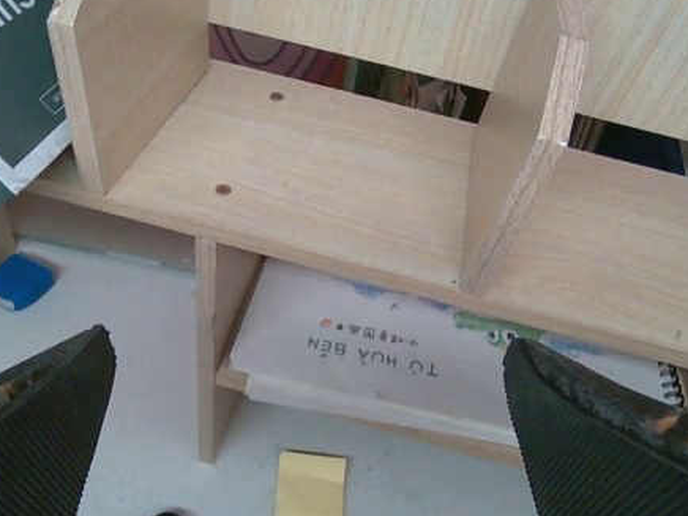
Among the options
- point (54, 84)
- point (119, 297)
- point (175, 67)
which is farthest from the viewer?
point (119, 297)

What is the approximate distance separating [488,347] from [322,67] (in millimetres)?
433

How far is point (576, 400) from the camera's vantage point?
112 millimetres

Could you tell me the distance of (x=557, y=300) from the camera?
0.977ft

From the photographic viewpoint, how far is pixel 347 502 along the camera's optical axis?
1.531ft

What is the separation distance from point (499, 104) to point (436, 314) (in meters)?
0.157

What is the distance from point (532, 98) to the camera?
25.7 cm

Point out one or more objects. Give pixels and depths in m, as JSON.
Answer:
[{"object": "yellow sticky note", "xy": [313, 508], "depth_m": 0.456}, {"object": "upright divider", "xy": [523, 125], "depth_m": 0.259}, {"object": "white book", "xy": [396, 346], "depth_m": 0.405}]

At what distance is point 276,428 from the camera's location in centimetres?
49.9

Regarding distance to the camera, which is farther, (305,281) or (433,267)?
(305,281)

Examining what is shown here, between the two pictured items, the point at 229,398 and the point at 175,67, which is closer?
the point at 175,67

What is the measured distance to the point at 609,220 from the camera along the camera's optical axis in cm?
34.7

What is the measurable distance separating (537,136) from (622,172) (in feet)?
0.588

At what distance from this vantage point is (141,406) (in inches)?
19.40

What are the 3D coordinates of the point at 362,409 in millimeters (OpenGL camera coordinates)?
(11, -91, -376)

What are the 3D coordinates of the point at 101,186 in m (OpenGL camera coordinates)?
(-0.115, 0.034, -0.293)

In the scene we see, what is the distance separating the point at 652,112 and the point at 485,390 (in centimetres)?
18.7

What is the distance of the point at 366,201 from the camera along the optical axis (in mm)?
326
